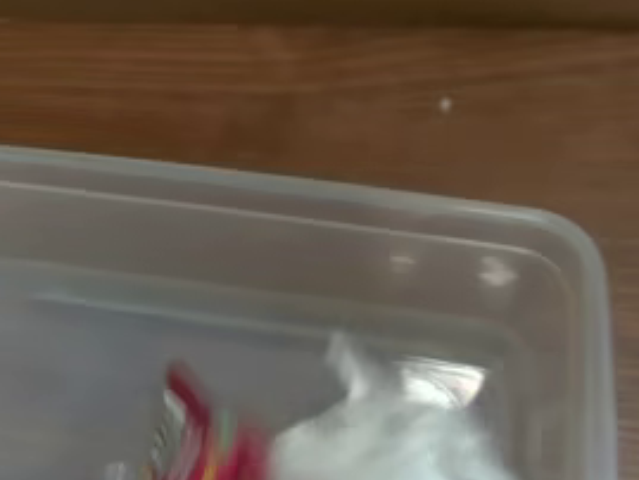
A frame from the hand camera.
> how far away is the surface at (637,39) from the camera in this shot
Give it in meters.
0.392 meters.
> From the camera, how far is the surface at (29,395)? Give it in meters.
Its depth is about 0.314 meters.
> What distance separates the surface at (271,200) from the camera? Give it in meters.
0.246 meters, roughly.
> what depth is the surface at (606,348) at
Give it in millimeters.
The surface at (606,348) sits about 209 millimeters away.
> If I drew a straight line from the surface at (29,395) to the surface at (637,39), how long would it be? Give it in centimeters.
Just about 32.8 centimeters.
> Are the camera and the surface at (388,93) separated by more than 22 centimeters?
Yep
